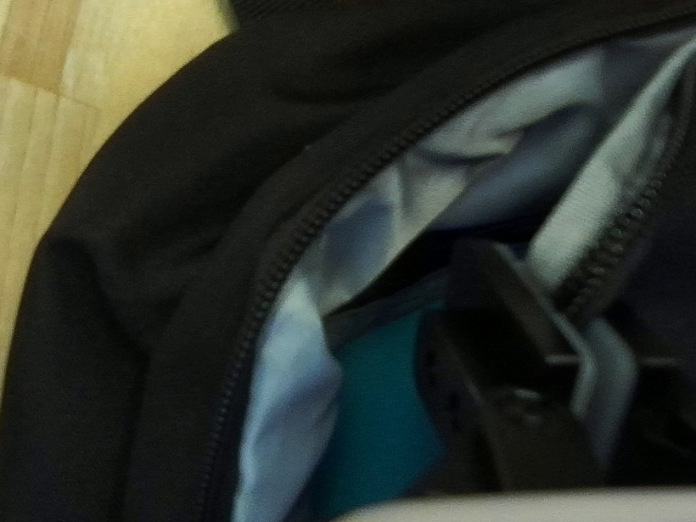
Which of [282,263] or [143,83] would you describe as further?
[143,83]

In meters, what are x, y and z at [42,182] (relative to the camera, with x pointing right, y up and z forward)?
(-0.069, 0.018, 0.197)

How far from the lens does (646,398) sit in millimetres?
129

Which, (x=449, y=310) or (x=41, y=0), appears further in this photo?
(x=41, y=0)

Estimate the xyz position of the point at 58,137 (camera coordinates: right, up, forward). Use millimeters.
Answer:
(-66, 29, 197)

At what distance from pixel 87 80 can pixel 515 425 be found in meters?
0.130

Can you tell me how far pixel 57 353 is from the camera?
192mm

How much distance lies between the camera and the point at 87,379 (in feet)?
0.634

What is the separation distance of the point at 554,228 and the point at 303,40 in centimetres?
8.4

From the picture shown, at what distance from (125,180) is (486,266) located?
0.083m

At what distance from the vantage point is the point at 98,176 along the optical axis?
19.4cm

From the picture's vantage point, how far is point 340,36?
214mm

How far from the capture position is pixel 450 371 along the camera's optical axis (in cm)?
14.1

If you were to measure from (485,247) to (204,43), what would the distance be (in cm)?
10.1

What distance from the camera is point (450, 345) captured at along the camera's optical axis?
0.467 ft

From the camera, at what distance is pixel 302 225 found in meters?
0.154

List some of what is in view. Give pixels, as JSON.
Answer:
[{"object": "lunch box", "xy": [378, 405]}]

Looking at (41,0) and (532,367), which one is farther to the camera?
(41,0)
